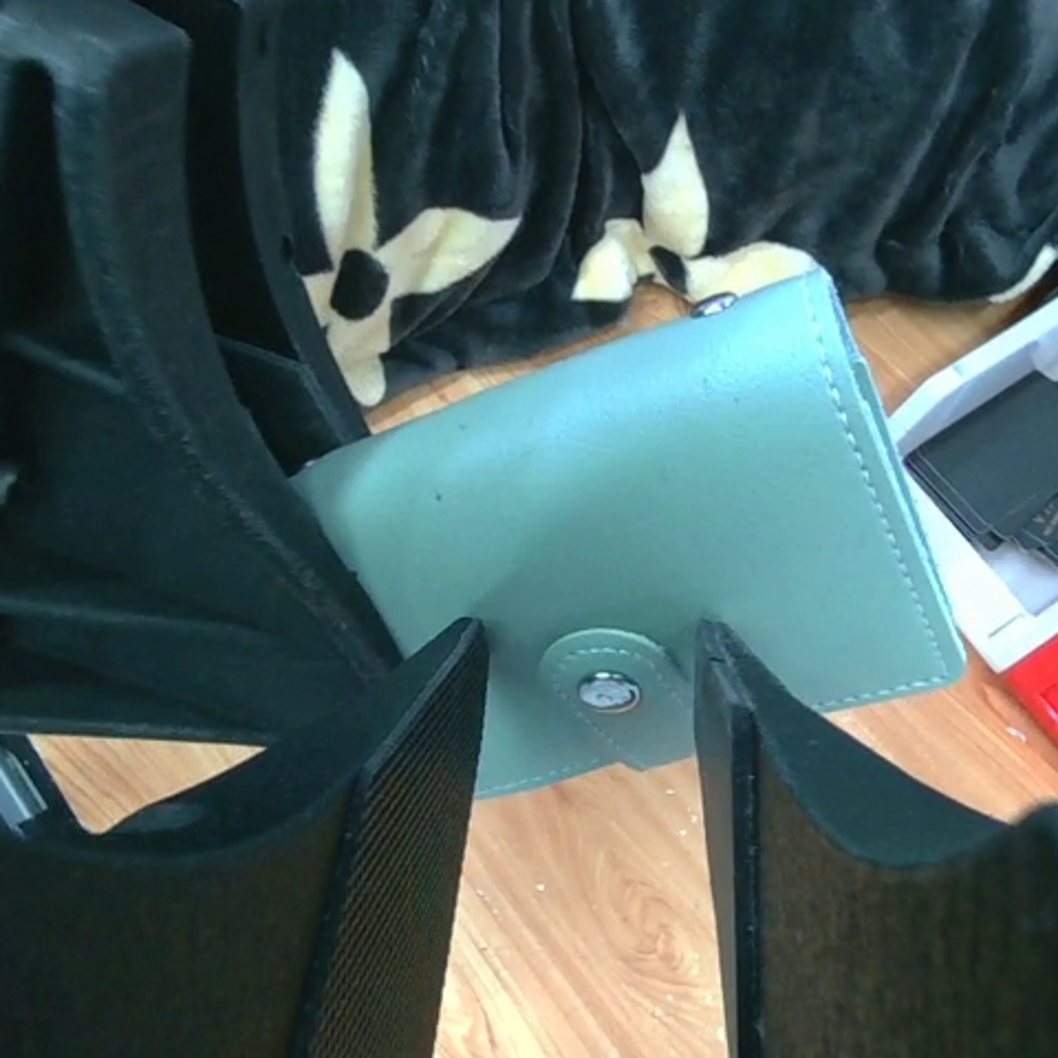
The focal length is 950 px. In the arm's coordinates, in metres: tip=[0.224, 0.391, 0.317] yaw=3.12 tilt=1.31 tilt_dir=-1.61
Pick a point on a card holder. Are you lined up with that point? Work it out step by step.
Card holder: at (653, 490)
Going straight down, the gripper lands at: (590, 647)
Offset right in the image: about 0.008 m
Offset up in the image: about 0.012 m
Image right, in the arm's axes = (cos(yaw), sin(yaw)) = (cos(3.12), sin(3.12)) = (-1.000, 0.022)
Image up, in the arm's axes = (-sin(yaw), cos(yaw)) = (-0.022, -1.000)
Move = offset right * image right + offset up * image up = 0.008 * (-1.000, 0.022) + 0.012 * (-0.022, -1.000) = (-0.008, -0.012) m
New position = tip + move = (0.224, 0.391) + (-0.008, -0.012) = (0.216, 0.379) m
Distance to move = sqrt((-0.008)^2 + (-0.012)^2) = 0.014 m
Lined up (within 0.02 m)? 0.014 < 0.02, so yes
